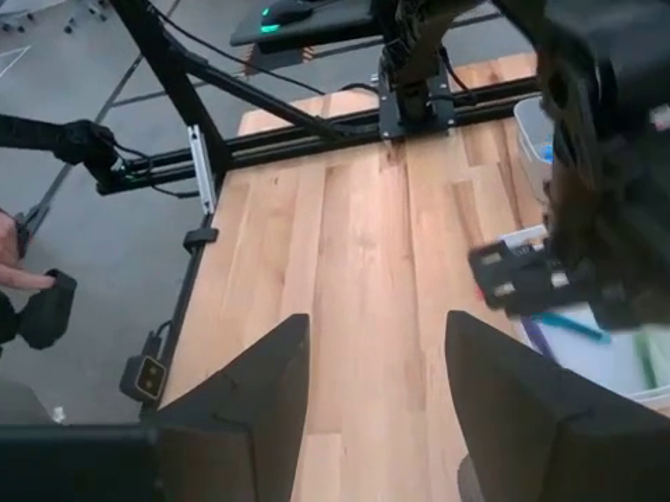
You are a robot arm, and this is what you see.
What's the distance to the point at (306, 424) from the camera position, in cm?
around 50.9 cm
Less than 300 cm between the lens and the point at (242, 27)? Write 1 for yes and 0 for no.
1
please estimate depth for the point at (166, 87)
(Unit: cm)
around 72.2 cm
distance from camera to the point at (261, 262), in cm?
around 68.6 cm
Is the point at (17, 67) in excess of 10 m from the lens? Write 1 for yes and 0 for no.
0
